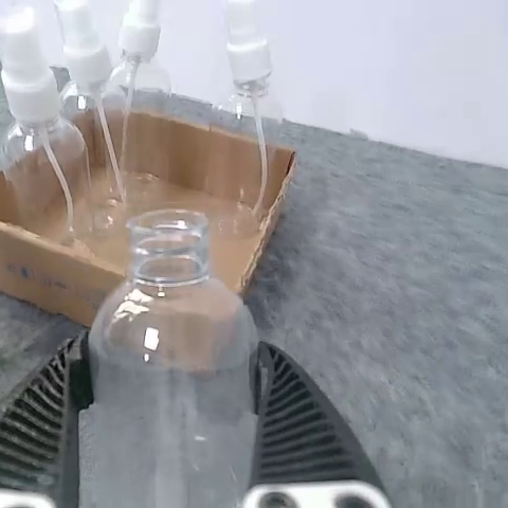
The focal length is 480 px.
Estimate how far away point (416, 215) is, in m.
0.354
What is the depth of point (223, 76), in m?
0.448
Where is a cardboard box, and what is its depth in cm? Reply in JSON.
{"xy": [10, 258], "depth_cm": 25.5}
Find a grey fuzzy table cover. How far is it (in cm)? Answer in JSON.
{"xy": [383, 285], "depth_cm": 30.0}
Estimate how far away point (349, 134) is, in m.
0.438
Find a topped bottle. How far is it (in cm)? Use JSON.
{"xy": [250, 113], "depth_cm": 28.3}
